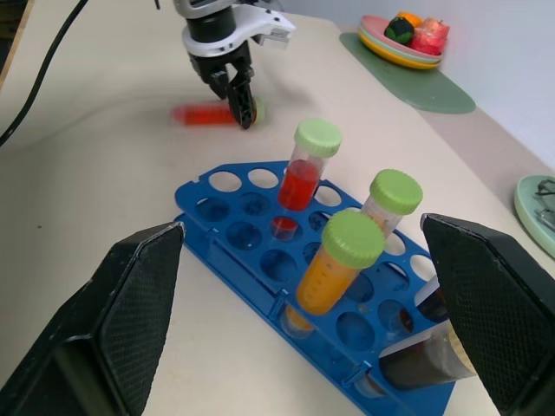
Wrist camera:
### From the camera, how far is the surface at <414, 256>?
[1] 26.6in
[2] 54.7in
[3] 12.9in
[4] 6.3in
[3] 12.9in

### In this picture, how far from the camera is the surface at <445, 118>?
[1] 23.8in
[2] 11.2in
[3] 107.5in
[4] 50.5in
[1] 23.8in

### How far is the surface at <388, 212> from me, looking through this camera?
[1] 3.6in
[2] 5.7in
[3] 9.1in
[3] 9.1in

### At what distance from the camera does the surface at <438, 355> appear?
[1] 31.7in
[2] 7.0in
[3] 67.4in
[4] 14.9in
[2] 7.0in

